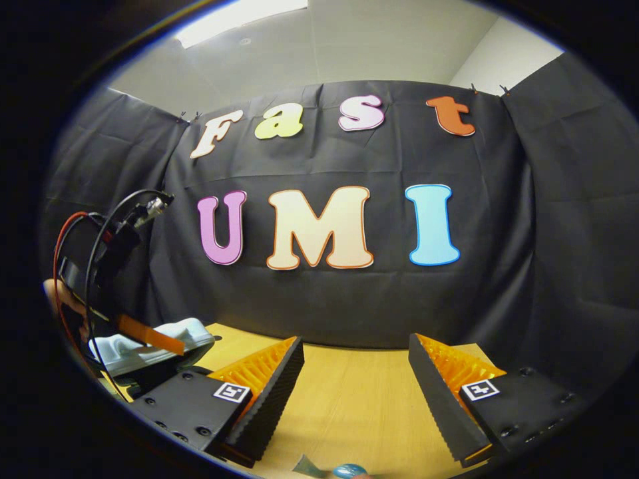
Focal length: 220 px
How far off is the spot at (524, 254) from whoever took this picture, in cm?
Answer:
Around 51.4 centimeters.
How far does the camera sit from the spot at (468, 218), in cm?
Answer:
Around 57.7 centimeters.
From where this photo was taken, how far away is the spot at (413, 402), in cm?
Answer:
Around 33.6 centimeters.
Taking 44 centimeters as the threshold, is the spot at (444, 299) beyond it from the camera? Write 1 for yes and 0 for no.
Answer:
1
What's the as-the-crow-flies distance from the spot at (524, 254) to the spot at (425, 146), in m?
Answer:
Around 0.603 meters.
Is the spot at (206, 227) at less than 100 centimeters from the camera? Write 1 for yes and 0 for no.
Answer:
1
